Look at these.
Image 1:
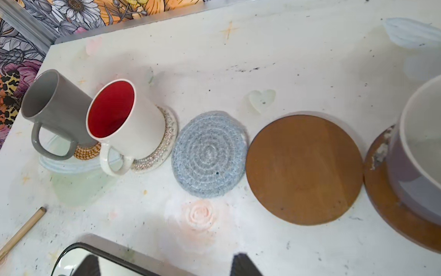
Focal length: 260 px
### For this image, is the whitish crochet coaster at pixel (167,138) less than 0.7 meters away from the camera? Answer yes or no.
yes

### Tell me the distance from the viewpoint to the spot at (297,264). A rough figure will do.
I'd estimate 0.27 meters.

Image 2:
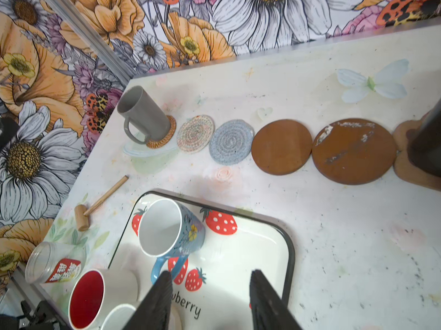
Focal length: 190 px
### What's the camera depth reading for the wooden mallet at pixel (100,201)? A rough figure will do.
The depth is 0.49 meters.

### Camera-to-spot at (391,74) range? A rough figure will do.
Looks like 0.35 meters.

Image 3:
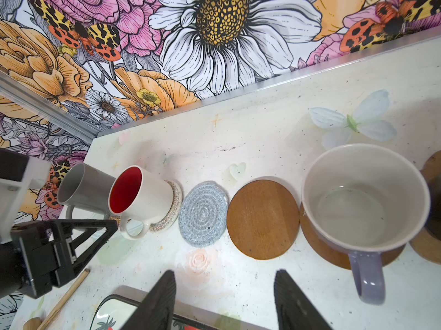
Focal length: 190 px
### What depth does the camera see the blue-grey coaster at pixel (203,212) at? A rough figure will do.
About 0.33 meters.

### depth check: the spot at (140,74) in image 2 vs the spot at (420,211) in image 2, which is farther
That would be the spot at (140,74) in image 2.

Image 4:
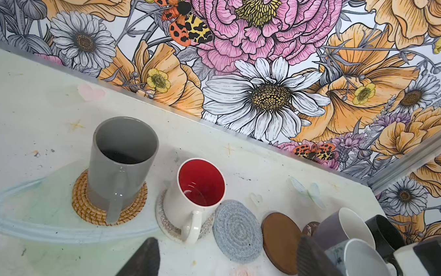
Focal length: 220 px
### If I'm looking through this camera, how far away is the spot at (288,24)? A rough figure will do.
Approximately 0.46 meters.

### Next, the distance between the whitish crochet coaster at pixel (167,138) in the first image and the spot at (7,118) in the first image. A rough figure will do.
0.53 meters or so.

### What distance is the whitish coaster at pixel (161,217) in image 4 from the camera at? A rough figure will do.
It's 0.38 meters away.

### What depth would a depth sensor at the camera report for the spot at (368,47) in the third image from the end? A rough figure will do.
About 0.40 meters.

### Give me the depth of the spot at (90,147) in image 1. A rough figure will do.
About 0.41 meters.

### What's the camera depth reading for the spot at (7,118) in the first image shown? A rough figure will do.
Its depth is about 0.58 meters.

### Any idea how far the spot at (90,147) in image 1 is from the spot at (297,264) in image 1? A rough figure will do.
Somewhere around 0.34 meters.

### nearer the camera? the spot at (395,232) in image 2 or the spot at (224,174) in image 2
The spot at (395,232) in image 2 is in front.

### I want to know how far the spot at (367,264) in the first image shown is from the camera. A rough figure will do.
It's roughly 0.26 meters from the lens.

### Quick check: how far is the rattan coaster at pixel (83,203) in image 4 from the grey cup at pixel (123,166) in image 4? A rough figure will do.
roughly 0.12 meters

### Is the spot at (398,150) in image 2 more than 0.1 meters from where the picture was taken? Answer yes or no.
yes

